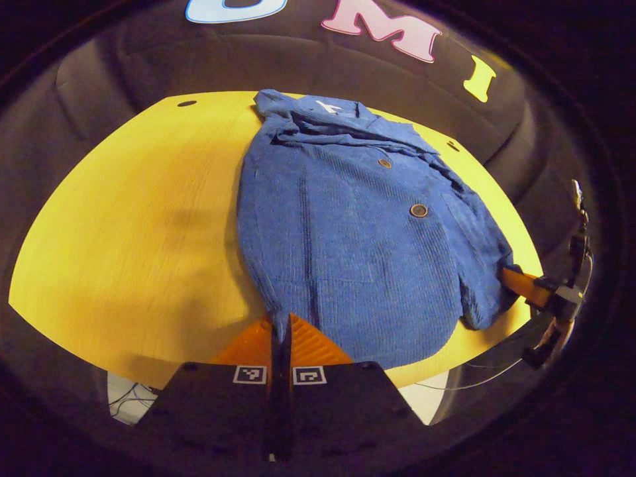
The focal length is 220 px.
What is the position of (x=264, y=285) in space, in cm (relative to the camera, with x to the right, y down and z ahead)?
(-3.9, 4.0, 14.8)

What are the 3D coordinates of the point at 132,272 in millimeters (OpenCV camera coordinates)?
(-160, 35, 130)

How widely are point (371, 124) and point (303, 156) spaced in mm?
216

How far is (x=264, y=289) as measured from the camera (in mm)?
146

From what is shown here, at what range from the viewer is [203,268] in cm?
15.3

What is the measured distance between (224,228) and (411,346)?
20.3cm

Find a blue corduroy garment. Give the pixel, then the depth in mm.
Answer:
[360,252], 190 mm

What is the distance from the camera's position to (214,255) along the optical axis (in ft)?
0.533

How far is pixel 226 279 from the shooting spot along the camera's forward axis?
0.503ft

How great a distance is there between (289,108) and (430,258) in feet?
1.066

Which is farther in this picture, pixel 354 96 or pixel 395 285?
pixel 354 96

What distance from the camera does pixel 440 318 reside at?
15.6cm

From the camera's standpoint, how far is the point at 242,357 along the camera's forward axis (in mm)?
85

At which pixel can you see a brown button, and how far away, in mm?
(419, 211), 230 mm

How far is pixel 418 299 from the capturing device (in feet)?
0.551

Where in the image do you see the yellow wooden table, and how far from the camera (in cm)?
[134,232], 15.2 cm

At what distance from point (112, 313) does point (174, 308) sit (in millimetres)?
66

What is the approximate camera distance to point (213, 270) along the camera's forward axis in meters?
0.155

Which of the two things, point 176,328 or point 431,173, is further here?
point 431,173

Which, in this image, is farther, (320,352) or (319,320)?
(319,320)
